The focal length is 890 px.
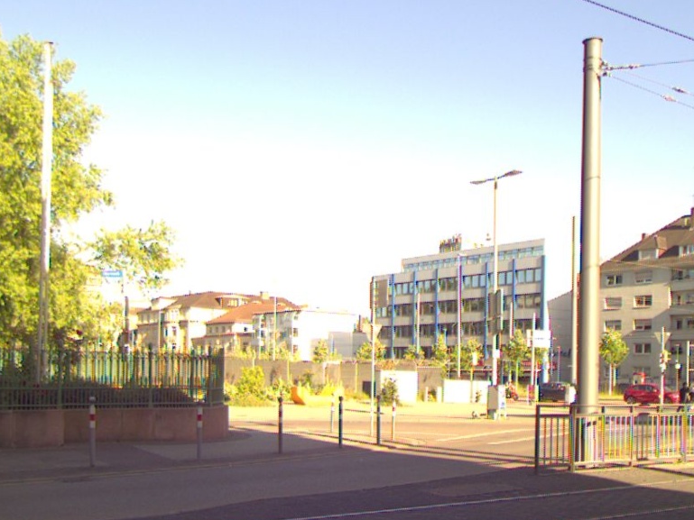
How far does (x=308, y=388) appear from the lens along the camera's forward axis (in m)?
46.3

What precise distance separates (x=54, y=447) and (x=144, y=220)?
152 feet

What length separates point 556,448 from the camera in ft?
41.7

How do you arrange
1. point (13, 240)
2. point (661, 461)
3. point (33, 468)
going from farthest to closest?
point (13, 240)
point (661, 461)
point (33, 468)

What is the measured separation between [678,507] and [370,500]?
3.16 m

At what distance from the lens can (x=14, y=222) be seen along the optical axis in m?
55.9

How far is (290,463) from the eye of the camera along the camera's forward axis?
13405 mm

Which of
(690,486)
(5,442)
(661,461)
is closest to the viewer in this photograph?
(690,486)

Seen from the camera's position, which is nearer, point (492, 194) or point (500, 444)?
point (500, 444)

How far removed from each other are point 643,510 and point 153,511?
489 cm

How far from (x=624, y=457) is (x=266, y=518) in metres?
7.67

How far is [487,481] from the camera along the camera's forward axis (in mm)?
10786

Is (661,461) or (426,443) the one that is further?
(426,443)

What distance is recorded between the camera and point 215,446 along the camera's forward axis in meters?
15.5

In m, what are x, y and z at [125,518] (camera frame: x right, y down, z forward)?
(-2.03, 2.28, 7.90)

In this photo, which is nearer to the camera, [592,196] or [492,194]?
[592,196]

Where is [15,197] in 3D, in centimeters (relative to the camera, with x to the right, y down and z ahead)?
(-1903, -338, 5145)

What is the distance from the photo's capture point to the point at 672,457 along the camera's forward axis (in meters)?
14.2

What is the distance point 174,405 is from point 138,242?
143ft

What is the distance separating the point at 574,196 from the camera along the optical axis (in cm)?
1413

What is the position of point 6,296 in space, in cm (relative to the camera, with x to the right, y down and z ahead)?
(-2148, 225, 5573)

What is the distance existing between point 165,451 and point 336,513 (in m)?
7.05

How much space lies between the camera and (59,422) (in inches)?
633
